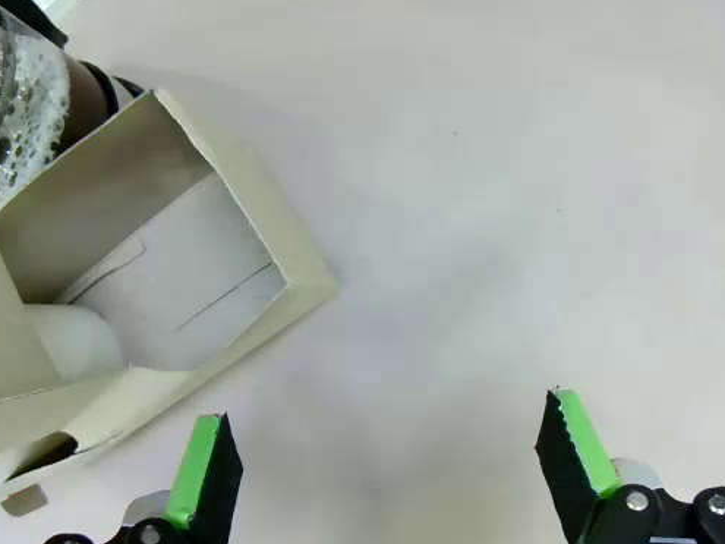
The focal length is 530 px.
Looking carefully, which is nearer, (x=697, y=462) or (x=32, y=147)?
(x=32, y=147)

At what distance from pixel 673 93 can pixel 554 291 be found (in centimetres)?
12.2

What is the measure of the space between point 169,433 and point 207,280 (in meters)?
0.080

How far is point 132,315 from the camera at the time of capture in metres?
0.254

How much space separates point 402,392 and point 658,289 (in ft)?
0.422

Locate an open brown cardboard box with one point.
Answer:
(257,211)

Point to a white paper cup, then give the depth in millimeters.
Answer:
(79,342), 221 millimeters

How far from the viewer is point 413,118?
0.243 m

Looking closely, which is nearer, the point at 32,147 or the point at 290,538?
the point at 32,147

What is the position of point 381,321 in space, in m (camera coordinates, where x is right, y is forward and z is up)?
(0.009, 0.237, -0.022)

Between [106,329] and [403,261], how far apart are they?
0.155 meters

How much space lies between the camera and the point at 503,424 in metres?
0.226

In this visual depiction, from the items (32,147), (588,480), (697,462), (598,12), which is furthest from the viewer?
(598,12)

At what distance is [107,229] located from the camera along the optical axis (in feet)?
0.781

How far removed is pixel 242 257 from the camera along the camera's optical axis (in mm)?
248

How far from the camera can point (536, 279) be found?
229 mm

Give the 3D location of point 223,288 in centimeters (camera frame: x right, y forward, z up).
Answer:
(-6.7, 24.8, -0.8)

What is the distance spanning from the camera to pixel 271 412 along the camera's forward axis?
0.240m

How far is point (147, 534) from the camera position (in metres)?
0.086
